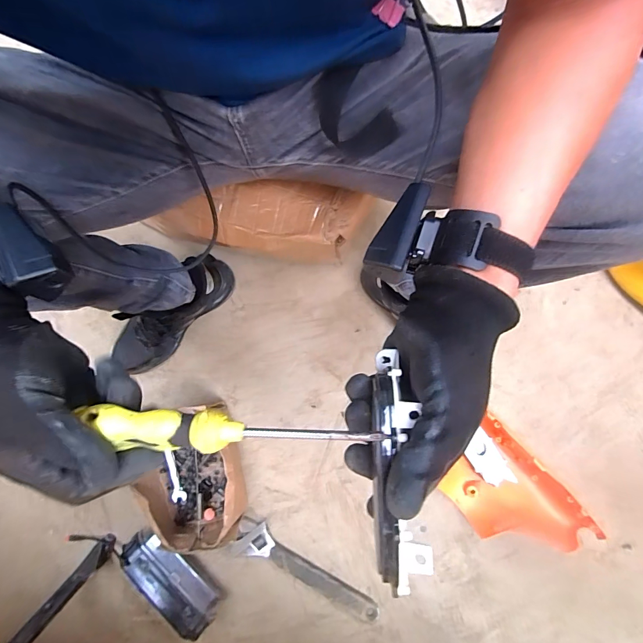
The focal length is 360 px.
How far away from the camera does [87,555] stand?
2.031ft

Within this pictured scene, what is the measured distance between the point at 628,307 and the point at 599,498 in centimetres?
36.4

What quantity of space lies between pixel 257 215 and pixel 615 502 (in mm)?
791

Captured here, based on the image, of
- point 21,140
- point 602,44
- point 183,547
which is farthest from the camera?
point 183,547

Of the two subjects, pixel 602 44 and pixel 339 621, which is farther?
pixel 339 621

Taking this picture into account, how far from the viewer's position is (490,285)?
206 mm

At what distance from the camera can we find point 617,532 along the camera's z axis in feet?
2.04

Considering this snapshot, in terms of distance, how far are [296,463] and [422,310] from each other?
51.6cm

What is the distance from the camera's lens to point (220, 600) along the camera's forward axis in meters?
0.61

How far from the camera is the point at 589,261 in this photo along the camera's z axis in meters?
0.32

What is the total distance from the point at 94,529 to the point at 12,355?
0.61 metres

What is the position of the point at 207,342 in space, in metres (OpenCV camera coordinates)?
(-0.223, 0.042, 0.697)

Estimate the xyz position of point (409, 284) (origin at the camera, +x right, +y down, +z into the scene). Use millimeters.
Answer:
(129, -55, 520)

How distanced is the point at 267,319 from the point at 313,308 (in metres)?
0.09

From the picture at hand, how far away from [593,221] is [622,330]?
569 mm

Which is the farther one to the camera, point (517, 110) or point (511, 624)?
point (511, 624)

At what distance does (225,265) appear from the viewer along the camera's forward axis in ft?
2.28

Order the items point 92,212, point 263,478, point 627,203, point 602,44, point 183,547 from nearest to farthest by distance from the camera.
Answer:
point 602,44 → point 627,203 → point 92,212 → point 183,547 → point 263,478

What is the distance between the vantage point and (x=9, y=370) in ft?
0.65

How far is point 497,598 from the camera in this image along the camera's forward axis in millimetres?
615

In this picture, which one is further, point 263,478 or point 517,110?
point 263,478

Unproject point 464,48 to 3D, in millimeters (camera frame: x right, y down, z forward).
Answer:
(121, -230, 299)

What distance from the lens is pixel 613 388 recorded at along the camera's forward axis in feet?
2.22
